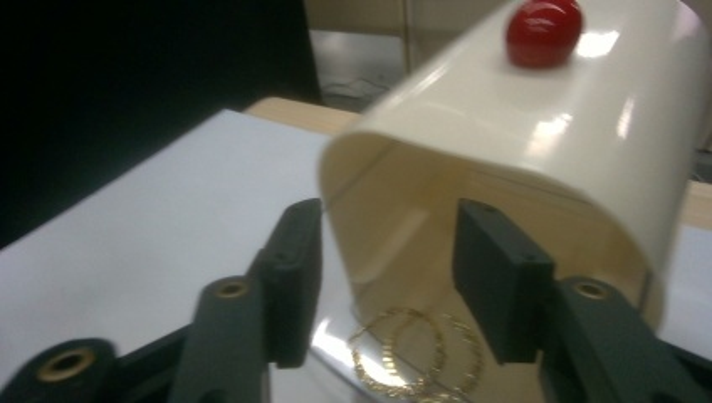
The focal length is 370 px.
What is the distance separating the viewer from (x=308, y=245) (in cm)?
7.7

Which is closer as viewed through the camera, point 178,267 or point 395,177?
point 395,177

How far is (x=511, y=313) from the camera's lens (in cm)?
7.2

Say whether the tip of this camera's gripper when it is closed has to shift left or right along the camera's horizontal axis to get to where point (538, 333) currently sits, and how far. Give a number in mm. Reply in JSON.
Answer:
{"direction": "right", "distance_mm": 28}

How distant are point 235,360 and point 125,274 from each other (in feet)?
1.368

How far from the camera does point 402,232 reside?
0.780 ft

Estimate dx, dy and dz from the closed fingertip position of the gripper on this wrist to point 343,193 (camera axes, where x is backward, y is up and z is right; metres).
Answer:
(-0.064, 0.010, -0.015)

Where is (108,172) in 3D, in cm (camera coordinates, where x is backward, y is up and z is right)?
(-92.5, 7.4, -63.0)

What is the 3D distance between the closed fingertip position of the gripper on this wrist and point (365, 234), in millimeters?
92

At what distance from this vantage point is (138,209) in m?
0.473

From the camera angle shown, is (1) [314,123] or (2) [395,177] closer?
(2) [395,177]

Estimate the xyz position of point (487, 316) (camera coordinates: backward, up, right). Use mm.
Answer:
(-82, -26, 30)

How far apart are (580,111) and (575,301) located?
0.268 feet

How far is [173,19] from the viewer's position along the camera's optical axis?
0.973 m

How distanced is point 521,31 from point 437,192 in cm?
14.4

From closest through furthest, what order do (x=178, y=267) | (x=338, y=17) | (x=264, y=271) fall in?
(x=264, y=271) < (x=178, y=267) < (x=338, y=17)

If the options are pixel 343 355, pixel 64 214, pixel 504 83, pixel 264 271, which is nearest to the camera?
pixel 264 271

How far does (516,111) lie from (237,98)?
124.3 centimetres

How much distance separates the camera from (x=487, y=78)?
141 mm

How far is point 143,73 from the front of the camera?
947 mm

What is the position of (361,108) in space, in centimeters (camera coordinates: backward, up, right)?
(-198.8, 50.5, 3.5)

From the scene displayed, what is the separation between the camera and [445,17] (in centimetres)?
157.8

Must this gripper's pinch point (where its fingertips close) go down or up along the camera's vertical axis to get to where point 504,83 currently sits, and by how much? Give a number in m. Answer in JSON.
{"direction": "up", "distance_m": 0.051}

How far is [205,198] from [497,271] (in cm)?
45.0

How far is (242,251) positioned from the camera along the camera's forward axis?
1.277 feet

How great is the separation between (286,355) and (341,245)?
4.68 inches

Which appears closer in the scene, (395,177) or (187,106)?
(395,177)
